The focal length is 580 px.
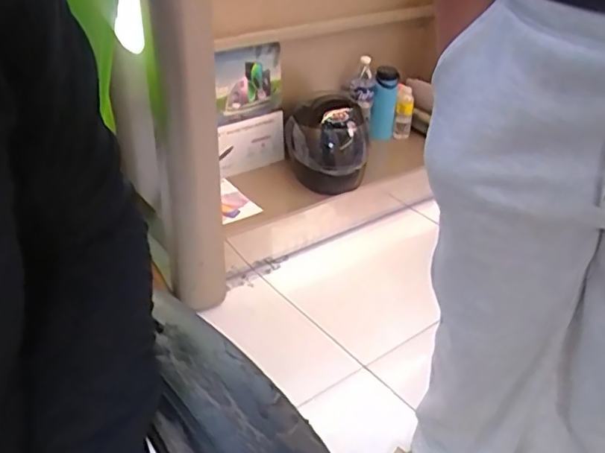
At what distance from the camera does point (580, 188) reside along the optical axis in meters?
0.569

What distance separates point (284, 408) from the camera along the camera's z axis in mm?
353

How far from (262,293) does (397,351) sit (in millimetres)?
415

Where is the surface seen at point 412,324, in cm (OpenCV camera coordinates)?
(27.7, 24.6, 146.3)

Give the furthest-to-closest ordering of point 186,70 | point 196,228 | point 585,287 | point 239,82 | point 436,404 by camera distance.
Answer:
point 239,82, point 196,228, point 186,70, point 436,404, point 585,287

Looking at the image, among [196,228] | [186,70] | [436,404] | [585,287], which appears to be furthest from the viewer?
[196,228]

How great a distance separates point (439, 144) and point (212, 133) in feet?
2.478

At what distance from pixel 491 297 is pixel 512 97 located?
10.73 inches

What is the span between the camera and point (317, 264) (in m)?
1.849

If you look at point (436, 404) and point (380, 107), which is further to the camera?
point (380, 107)

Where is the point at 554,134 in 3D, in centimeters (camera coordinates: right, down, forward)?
(24.3, -8.9, 56.2)

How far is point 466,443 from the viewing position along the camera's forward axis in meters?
0.953

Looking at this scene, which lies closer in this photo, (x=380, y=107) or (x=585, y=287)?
(x=585, y=287)

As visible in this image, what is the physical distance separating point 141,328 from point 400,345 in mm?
1143

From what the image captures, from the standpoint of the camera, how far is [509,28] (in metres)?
0.590

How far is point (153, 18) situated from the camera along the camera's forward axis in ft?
3.813

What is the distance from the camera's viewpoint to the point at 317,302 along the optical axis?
1605 mm

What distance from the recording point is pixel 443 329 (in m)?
0.856

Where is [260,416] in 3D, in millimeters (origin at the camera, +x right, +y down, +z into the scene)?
(-25, 113, 347)

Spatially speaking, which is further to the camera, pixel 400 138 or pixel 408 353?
pixel 400 138

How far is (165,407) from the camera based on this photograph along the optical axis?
1.172ft

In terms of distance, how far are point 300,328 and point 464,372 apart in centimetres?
70.5

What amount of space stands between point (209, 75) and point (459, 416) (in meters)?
0.819
